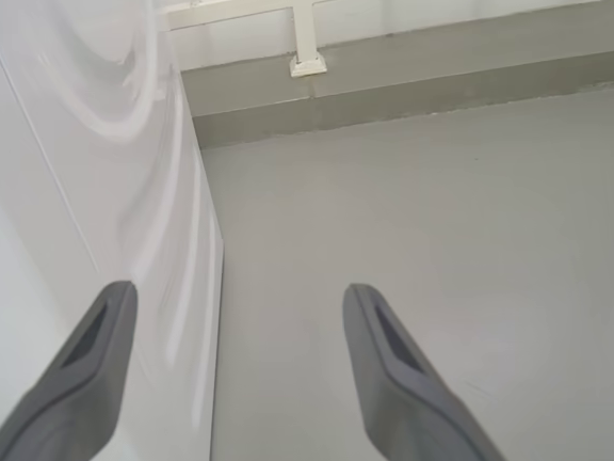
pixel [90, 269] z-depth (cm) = 27.7
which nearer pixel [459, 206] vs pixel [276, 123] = pixel [459, 206]
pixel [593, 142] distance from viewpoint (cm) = 88.3
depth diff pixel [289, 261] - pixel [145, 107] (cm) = 31.6
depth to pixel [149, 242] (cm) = 39.6
